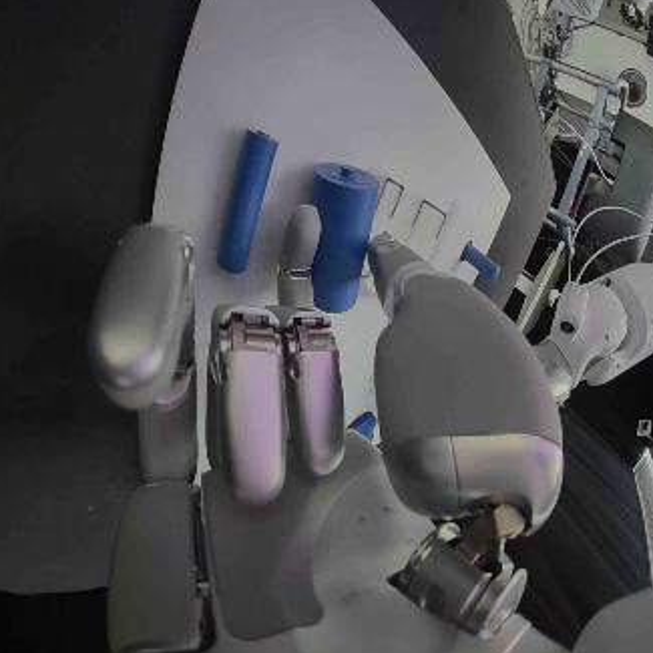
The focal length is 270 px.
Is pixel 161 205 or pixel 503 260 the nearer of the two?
pixel 161 205

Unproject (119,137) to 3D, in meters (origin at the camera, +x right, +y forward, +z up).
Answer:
(-0.082, 0.076, 0.055)

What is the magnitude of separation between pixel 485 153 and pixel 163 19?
27.6 centimetres

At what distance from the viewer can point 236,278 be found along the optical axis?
0.136 metres

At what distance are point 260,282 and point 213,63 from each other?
91mm

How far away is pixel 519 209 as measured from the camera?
1.164 feet

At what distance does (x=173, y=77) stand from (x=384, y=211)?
0.131m

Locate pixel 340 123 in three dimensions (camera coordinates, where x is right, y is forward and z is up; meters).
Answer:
(0.007, 0.124, 0.084)

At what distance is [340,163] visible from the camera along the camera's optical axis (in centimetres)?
13.6

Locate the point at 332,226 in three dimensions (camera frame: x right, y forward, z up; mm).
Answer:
(3, 117, 36)

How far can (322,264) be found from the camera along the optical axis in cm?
12.6

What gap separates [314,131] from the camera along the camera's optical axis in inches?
4.68

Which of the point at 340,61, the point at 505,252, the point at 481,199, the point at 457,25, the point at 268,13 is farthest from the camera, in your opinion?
the point at 505,252

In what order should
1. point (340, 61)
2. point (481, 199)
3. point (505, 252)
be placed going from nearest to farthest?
point (340, 61)
point (481, 199)
point (505, 252)

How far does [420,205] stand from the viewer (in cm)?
16.8

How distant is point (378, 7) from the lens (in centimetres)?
9.8

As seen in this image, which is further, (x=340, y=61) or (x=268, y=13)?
(x=340, y=61)

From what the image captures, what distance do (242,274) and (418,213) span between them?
0.120m

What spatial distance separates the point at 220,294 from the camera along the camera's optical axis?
135mm

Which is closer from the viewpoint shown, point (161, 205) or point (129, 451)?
point (161, 205)

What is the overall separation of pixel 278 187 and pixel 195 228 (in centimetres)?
4.3

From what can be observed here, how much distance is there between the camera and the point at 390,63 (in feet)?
0.391

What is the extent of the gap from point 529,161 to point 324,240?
1.278 ft
